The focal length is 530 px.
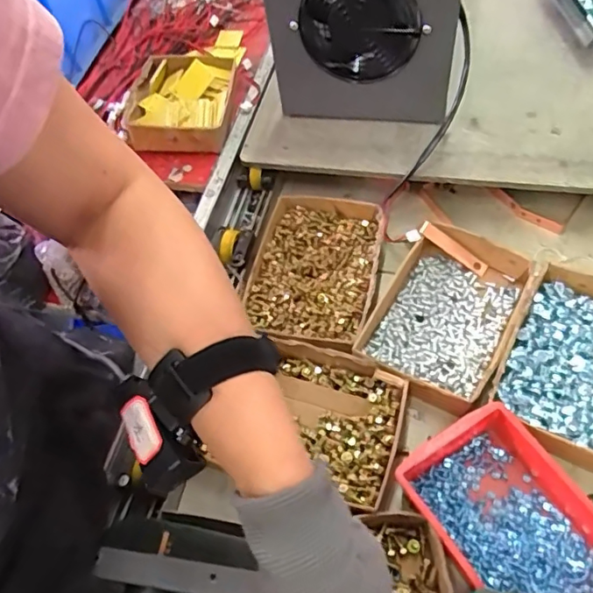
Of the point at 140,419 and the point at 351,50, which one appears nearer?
the point at 140,419

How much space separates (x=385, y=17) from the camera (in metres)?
0.652

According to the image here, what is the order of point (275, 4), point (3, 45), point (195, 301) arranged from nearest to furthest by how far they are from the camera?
point (3, 45)
point (195, 301)
point (275, 4)

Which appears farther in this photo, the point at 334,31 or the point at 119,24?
the point at 119,24

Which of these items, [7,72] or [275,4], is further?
[275,4]

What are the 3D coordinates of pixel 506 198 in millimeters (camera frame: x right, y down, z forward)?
(303, -141, 758)

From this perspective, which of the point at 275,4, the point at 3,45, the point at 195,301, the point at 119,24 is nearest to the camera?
the point at 3,45

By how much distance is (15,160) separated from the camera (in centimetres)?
25.0

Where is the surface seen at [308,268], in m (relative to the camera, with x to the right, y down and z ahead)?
(0.016, -0.036, 0.697)

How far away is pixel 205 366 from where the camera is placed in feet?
0.967

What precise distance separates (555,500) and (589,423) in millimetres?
88

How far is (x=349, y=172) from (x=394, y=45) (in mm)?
165

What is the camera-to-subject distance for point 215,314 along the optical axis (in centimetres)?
29.6

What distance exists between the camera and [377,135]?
77.0cm

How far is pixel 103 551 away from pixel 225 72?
2.278ft

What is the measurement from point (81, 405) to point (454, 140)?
1.939 feet

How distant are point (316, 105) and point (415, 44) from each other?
0.545 feet

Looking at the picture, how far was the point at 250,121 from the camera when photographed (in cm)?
79.3

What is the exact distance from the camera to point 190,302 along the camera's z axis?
0.294m

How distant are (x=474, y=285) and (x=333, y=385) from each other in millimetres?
232

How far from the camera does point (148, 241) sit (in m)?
0.296

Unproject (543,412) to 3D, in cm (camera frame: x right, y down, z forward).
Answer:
(26.0, 12.2, 54.8)

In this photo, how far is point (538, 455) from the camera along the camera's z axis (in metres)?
0.511
